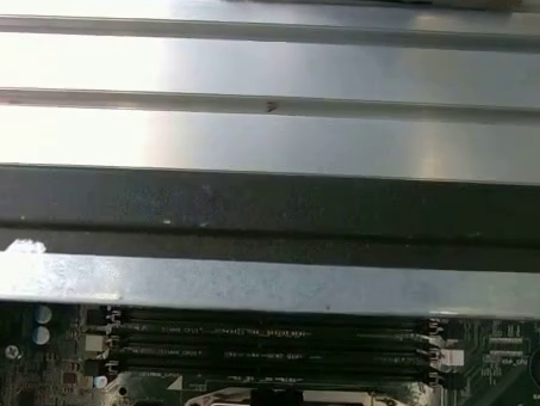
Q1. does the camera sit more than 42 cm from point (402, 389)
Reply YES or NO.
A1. NO

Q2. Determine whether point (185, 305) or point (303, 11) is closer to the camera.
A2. Point (185, 305).

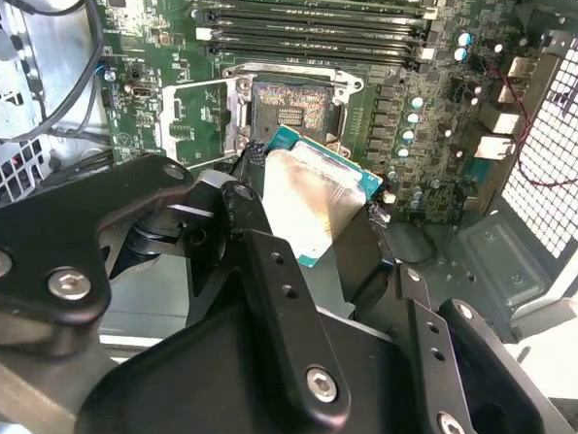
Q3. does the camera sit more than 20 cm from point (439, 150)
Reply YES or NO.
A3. YES

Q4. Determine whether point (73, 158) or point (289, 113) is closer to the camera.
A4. Point (289, 113).

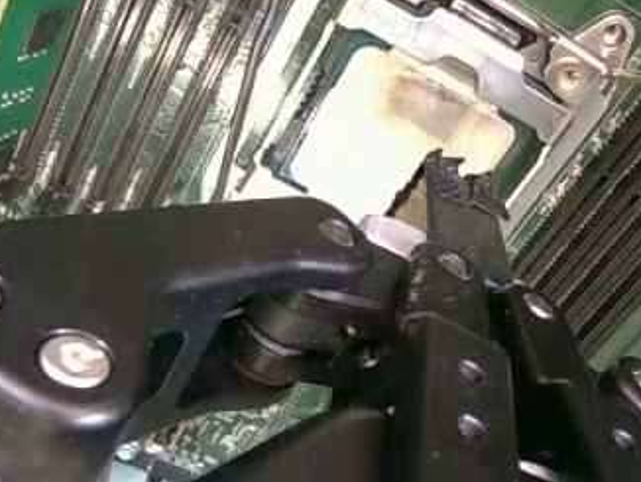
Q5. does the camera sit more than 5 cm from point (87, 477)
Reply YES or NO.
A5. YES

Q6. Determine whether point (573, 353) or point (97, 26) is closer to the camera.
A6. Point (573, 353).

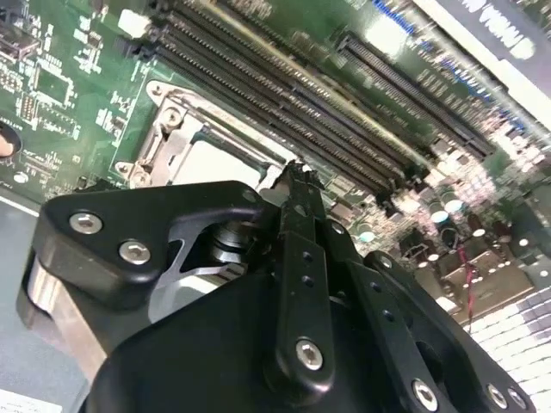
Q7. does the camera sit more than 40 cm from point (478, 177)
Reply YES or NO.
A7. NO

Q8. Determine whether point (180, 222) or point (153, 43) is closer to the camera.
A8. Point (180, 222).

